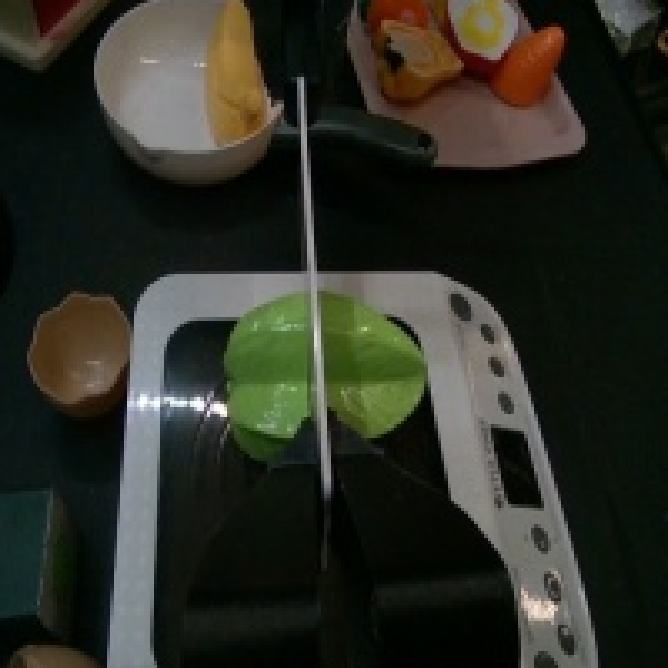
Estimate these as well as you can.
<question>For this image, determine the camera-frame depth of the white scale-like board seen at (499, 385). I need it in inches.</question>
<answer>Roughly 8.8 in.</answer>
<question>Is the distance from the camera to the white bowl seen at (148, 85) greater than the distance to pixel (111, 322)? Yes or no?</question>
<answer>Yes</answer>
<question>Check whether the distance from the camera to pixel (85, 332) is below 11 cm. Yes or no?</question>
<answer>No</answer>
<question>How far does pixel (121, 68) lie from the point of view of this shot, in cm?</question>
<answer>It's about 29.4 cm away.</answer>
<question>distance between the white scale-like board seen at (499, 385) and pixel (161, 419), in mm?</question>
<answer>~138 mm</answer>
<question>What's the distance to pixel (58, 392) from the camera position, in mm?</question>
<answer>Depth: 204 mm.</answer>
